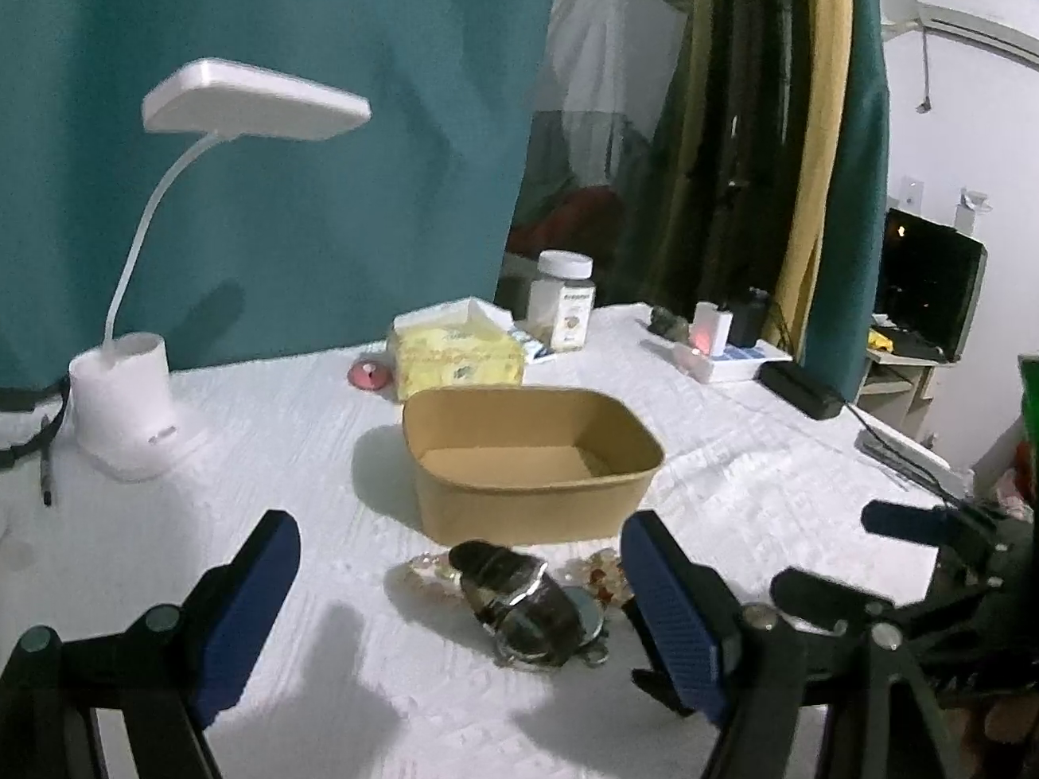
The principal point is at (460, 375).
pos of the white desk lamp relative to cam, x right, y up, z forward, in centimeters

-25.3, -3.1, 31.4

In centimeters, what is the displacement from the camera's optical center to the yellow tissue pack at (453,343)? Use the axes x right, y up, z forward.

-0.5, 3.9, 44.8

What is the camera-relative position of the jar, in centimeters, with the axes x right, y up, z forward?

12.2, 10.8, 55.2

